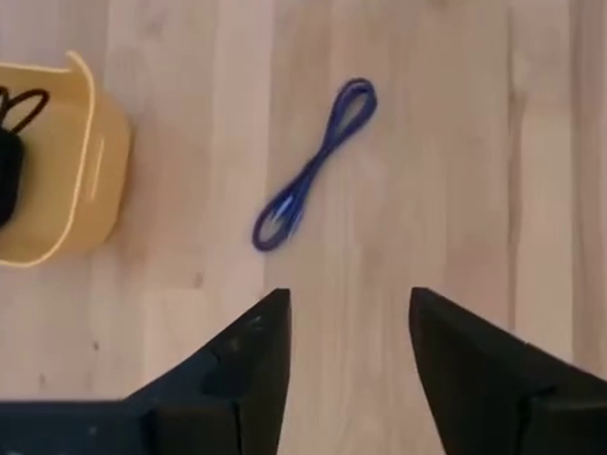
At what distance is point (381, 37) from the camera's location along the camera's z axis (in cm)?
34.8

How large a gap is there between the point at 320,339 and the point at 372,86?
20.0 cm

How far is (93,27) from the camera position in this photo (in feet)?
1.232

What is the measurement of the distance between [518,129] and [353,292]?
17.8cm

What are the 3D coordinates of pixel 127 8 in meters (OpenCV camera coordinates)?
(-0.150, -0.186, 0.374)

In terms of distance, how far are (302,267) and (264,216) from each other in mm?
49

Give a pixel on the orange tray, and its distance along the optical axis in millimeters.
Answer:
[82,187], 290 millimeters

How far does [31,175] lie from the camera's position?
1.186 ft

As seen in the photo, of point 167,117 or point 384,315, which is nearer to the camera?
point 384,315

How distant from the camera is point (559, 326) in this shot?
31.4 centimetres

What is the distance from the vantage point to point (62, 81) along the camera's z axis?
0.329 m

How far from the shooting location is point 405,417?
319 millimetres

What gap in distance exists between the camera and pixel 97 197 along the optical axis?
31.0cm

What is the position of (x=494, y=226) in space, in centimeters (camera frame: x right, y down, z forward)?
(14.5, 0.0, 32.5)

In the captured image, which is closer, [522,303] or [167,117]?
[522,303]

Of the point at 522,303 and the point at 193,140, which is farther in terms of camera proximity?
the point at 193,140

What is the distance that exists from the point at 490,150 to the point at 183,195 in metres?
0.243

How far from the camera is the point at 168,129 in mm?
360

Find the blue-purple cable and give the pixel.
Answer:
(314, 166)
